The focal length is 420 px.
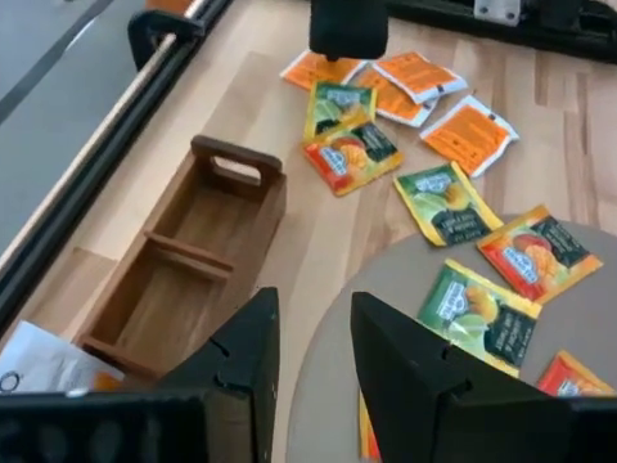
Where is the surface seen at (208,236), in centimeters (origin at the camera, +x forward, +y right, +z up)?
(32.3, -7.8, -0.4)

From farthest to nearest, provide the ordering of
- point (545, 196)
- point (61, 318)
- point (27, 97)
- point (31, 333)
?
point (27, 97) → point (545, 196) → point (61, 318) → point (31, 333)

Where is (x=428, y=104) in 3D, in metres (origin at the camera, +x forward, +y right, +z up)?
(0.419, 0.118, 0.125)

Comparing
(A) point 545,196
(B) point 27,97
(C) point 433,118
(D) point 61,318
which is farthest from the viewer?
(B) point 27,97

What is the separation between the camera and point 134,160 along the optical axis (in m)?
0.367

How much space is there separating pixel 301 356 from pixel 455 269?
0.455 ft

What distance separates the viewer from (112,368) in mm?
247

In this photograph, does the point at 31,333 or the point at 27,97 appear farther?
the point at 27,97

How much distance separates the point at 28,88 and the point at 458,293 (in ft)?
6.233

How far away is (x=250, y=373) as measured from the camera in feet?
0.211

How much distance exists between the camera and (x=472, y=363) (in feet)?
0.231

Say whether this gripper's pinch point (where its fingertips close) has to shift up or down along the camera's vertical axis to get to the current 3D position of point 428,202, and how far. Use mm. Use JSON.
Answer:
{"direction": "up", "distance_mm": 45}

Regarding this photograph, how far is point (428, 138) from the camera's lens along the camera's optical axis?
401 mm

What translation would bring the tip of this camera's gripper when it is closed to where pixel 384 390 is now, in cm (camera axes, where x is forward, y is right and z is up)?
(-2.6, 1.2, -1.2)

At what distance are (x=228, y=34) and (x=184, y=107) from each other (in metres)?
0.125

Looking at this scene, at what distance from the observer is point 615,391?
0.292m

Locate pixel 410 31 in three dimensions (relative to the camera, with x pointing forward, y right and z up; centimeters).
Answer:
(49.4, 11.8, 23.3)

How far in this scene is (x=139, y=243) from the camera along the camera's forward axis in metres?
0.274

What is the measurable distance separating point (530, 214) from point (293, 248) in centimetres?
20.3

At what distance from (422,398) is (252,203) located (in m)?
0.280

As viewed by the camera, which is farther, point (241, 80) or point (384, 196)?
point (241, 80)

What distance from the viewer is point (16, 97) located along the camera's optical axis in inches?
62.24

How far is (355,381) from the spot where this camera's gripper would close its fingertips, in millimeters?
194

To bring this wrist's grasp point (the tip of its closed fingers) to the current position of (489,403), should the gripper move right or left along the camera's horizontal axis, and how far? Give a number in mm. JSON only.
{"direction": "right", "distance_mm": 19}

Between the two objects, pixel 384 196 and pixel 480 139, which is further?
pixel 480 139

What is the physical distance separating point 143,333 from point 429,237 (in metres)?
0.231

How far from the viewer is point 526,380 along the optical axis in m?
0.292
